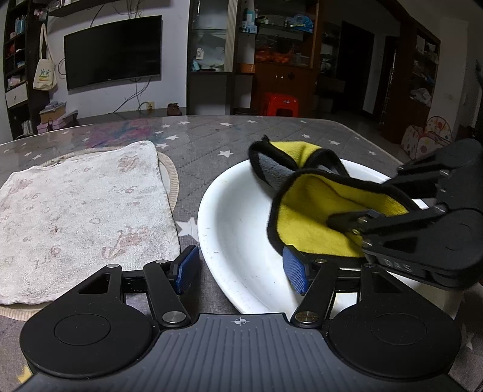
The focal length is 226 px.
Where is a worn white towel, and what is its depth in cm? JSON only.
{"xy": [81, 217], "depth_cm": 19.4}
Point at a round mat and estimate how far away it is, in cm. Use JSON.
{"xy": [172, 178], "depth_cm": 26.5}
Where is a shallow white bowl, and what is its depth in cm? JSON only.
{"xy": [238, 229], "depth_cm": 17.9}
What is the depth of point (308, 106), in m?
2.307
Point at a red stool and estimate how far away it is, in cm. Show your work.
Location: (279, 104)
Edges: (263, 103), (299, 107)
Size in pixels = sqrt((299 - 263)**2 + (107 - 103)**2) = 36 px
Physical size ~ 33.2 cm
Distance = focal length * physical size / size in pixels = 226 * 33.2 / 36 = 208.4 cm
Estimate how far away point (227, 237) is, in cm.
15.3
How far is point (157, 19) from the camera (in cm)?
150.3
